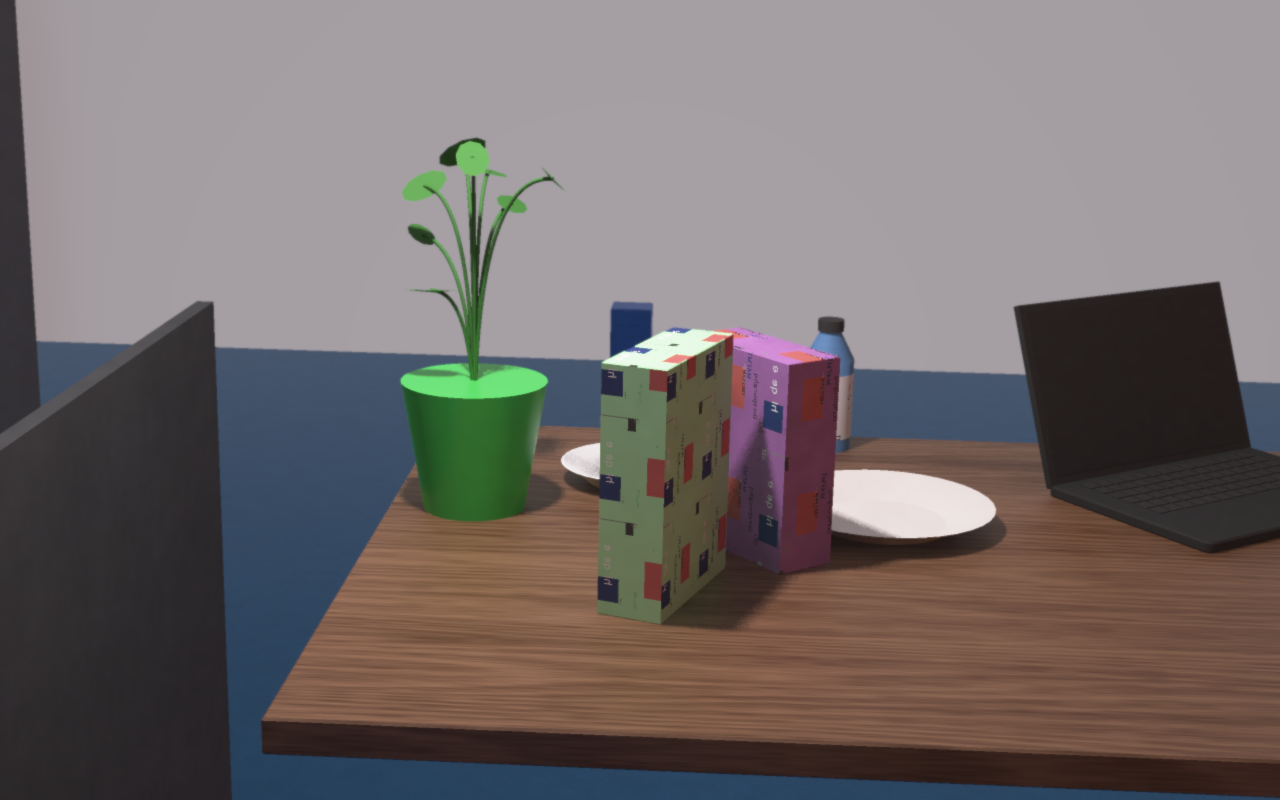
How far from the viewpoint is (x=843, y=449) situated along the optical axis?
80.92 inches

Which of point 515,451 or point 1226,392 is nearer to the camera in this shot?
point 515,451

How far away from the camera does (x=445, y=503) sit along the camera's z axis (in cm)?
177.9

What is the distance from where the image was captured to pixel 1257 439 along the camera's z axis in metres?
5.715

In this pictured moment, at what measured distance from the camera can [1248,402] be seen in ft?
20.289

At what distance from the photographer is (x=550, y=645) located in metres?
1.474

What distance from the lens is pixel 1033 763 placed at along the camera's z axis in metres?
1.304

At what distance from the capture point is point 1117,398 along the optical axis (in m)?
1.970

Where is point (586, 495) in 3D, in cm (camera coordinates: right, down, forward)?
(-5.6, 10.0, 187.3)

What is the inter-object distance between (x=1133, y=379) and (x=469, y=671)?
0.921m

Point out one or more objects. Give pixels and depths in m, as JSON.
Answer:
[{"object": "plate", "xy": [903, 507], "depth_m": 1.845}, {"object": "box", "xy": [663, 472], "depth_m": 1.490}]

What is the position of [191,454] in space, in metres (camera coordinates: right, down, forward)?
(-0.517, 0.063, 2.060)

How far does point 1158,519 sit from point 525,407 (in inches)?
25.43

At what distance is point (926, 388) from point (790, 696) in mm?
4974

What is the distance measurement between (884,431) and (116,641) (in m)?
4.102

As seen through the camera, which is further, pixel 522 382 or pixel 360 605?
pixel 522 382

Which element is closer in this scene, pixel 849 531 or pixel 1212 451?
pixel 849 531

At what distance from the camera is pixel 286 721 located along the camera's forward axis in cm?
132.5
